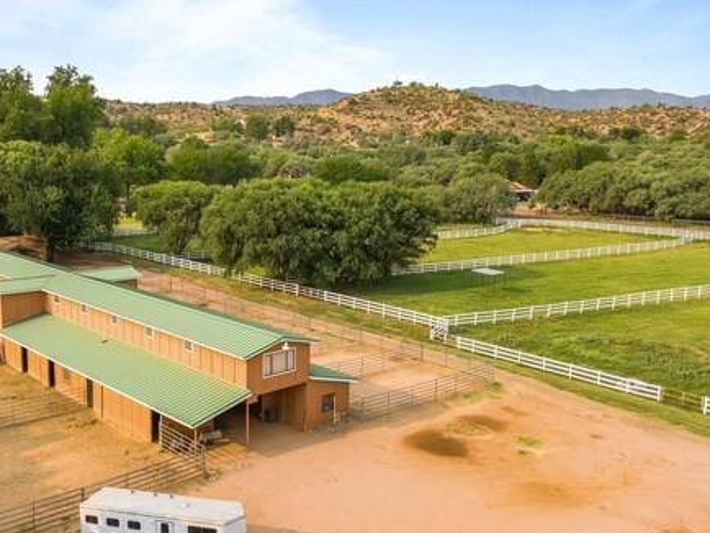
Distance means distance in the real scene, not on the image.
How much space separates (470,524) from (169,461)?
945 cm

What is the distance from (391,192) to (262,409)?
27983 millimetres

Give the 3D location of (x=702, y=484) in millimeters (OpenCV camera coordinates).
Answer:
(11100, 6990, 23063)

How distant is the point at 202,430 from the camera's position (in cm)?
2485

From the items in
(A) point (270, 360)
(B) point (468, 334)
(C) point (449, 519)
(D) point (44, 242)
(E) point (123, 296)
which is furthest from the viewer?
(D) point (44, 242)

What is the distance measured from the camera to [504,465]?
24.2m

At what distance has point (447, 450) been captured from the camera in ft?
82.9

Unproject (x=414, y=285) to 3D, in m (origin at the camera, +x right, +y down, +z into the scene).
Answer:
(4.52, 1.45, 54.21)

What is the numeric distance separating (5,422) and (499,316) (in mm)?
28127

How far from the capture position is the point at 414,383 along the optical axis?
106 ft

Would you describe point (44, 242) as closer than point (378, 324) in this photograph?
No

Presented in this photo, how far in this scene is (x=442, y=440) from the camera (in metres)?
26.2

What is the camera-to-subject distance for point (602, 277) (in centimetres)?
5893

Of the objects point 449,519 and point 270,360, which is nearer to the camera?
point 449,519

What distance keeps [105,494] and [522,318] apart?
3067cm

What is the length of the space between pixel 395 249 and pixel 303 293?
25.7 ft

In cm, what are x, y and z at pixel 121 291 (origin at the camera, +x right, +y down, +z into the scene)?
(-1056, 115, 3172)

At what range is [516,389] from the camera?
31823 millimetres

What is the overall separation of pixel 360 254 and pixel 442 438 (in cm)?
2502

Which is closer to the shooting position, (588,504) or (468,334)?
(588,504)

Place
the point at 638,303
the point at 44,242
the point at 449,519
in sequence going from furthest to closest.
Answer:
the point at 44,242 > the point at 638,303 > the point at 449,519

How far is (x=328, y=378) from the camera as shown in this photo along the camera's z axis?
27072mm

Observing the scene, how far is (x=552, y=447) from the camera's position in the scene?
25804 millimetres
